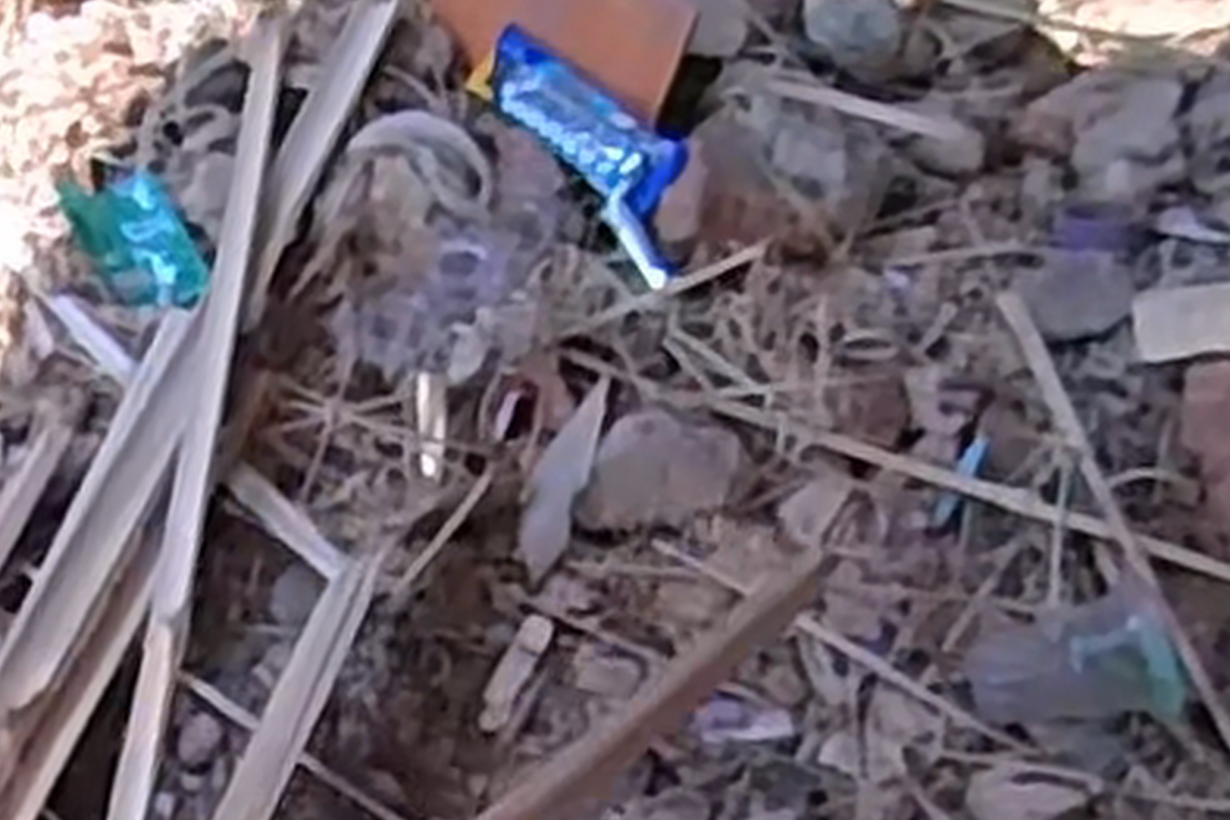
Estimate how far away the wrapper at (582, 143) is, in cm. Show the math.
Edges: (486, 54), (676, 274)
Physical size ≈ 16.4 cm
Apparent size = √((676 − 486)² + (274 − 54)²) = 291 px
Focal length ≈ 1960 px
Depth = focal length × physical size ÷ apparent size = 1960 × 16.4 ÷ 291 = 110.5 cm
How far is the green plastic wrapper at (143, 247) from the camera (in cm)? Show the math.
Edges: (104, 179), (187, 308)
Physical size ≈ 8.8 cm
Apparent size = √((187 − 104)² + (308 − 179)²) = 153 px
Depth = focal length × physical size ÷ apparent size = 1960 × 8.8 ÷ 153 = 112.7 cm
